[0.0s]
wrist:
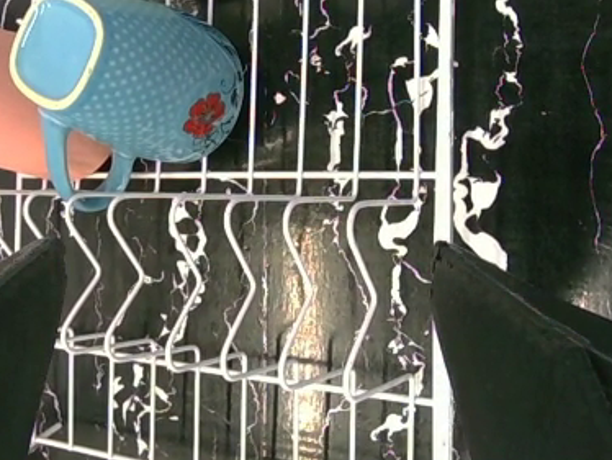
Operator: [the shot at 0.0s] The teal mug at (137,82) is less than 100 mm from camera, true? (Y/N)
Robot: N
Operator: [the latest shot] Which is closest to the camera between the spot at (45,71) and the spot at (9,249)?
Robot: The spot at (45,71) sits closer.
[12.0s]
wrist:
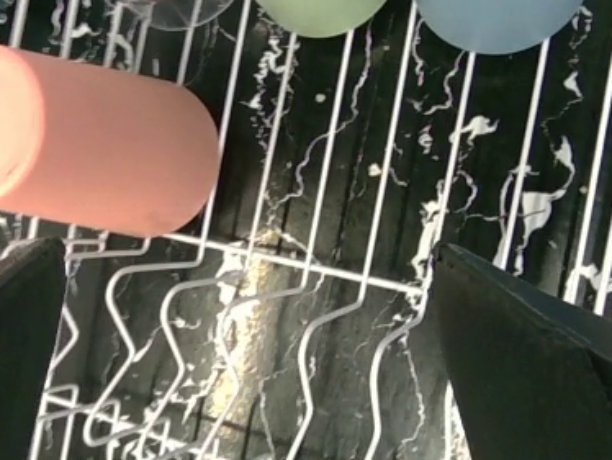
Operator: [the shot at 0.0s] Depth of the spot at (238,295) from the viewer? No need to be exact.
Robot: I'd estimate 381 mm.
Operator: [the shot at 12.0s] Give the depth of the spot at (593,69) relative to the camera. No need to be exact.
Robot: Its depth is about 310 mm.
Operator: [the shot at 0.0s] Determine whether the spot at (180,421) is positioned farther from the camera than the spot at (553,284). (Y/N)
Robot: Y
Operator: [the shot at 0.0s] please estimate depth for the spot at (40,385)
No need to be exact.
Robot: It's 132 mm away.
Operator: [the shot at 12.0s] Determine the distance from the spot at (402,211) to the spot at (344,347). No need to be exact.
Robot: About 77 mm.
